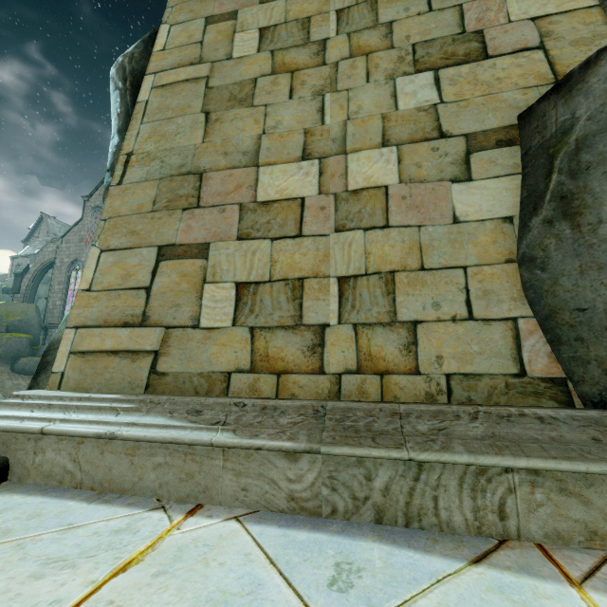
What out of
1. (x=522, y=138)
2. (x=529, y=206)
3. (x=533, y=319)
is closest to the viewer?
(x=533, y=319)

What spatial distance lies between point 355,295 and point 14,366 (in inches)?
1349

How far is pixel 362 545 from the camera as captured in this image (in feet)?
3.97

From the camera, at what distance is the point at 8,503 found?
1.56m

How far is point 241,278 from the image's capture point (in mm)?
2188

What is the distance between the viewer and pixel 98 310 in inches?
94.2

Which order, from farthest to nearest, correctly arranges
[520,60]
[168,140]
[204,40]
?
[204,40] > [168,140] > [520,60]

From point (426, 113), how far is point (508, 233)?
1.10 m

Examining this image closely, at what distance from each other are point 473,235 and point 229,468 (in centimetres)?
196

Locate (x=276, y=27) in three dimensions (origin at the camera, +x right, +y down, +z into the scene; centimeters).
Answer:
(-25, -260, 285)

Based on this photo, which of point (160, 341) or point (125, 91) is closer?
point (160, 341)

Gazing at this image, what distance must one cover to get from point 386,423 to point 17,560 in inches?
61.9

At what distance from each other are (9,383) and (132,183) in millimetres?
31201

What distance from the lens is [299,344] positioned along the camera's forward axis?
6.42 feet

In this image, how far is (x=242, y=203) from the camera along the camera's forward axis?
7.78ft

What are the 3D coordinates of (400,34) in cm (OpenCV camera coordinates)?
(80, -221, 249)

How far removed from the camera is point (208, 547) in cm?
119

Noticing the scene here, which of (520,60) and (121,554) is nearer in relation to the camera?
(121,554)

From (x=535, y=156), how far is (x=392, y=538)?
2252 mm

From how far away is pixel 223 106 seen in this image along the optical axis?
2715mm

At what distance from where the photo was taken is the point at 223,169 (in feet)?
8.24

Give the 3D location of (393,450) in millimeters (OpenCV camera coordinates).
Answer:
(410, 670, 1389)
